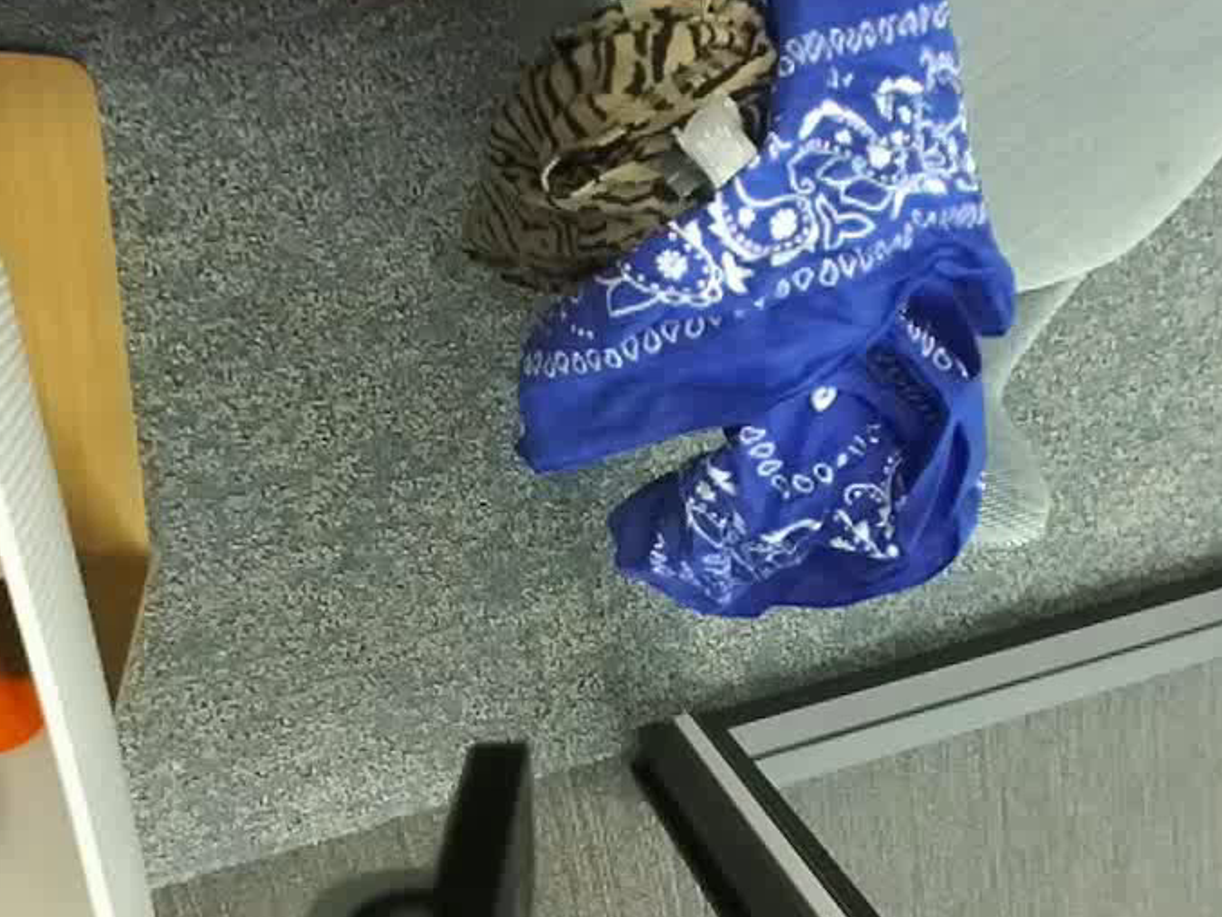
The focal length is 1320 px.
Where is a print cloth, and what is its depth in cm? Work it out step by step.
Position in the image: (591, 177)
Endpoints: (555, 36), (678, 214)
Apparent span = √((678 − 555)² + (214 − 36)²) = 216 px
Real span ≈ 7.7 cm
Distance from the camera = focal length × real span ÷ apparent span = 1320 × 7.7 ÷ 216 = 47.1 cm
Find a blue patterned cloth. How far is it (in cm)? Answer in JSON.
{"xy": [784, 325], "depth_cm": 49.9}
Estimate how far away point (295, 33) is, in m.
1.174
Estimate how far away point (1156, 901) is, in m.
1.729
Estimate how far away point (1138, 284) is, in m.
1.457
